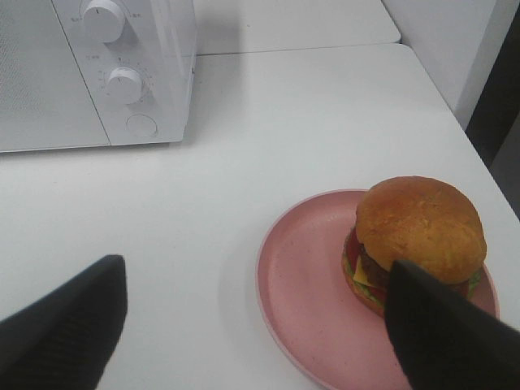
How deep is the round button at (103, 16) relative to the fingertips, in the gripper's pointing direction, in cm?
About 31.5 cm.
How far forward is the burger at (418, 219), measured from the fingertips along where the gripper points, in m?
Approx. 0.188 m.
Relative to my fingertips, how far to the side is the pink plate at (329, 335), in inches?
2.5 in to the right, approximately.
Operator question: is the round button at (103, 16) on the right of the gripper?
no
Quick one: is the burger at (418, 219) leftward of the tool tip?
no
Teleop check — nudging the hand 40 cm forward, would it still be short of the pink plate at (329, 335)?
no
